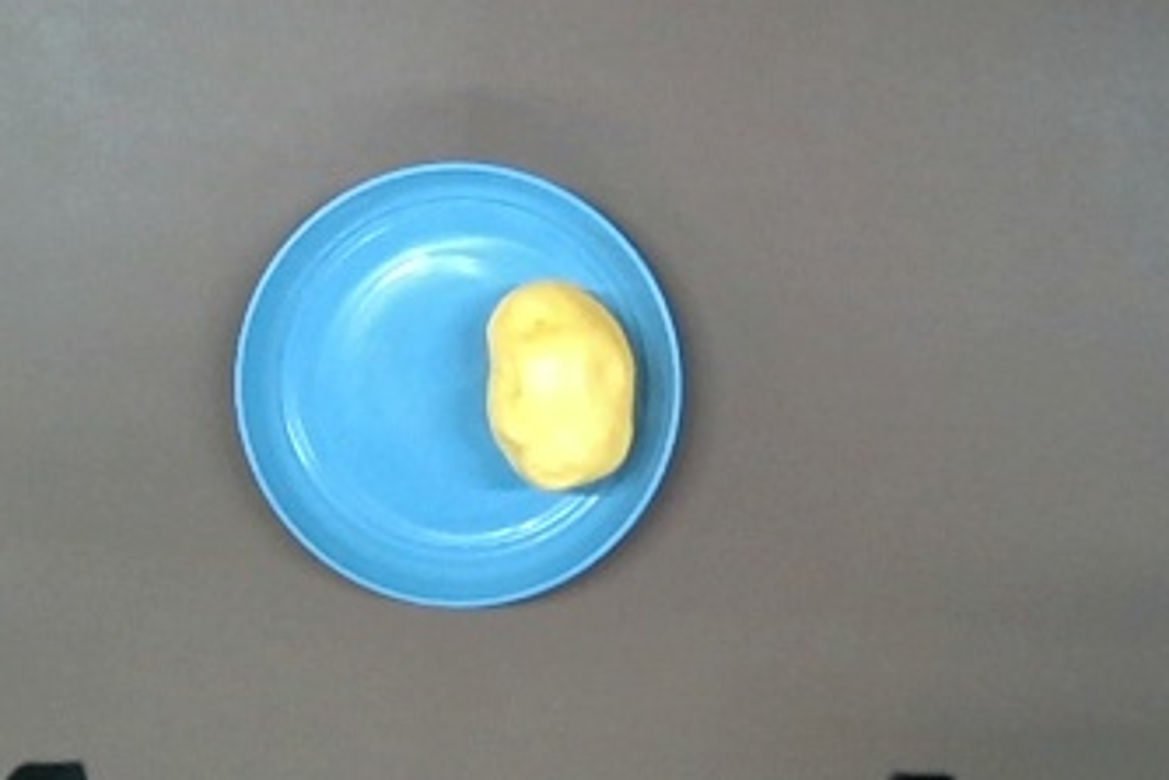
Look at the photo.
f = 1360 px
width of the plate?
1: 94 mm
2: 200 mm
2
